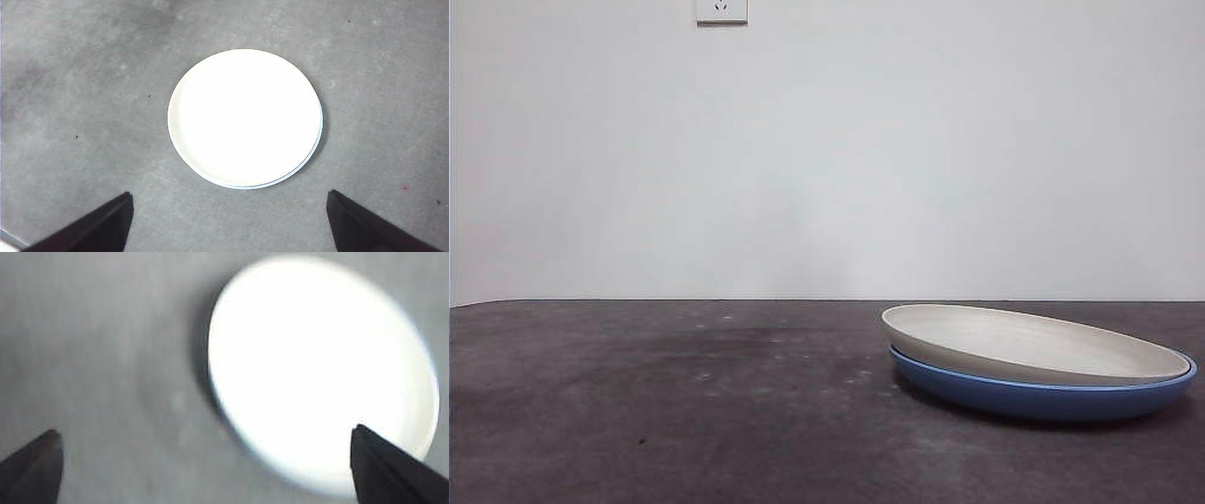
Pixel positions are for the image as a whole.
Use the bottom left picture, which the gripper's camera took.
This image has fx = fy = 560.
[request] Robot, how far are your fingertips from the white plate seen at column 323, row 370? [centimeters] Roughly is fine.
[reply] around 38 cm
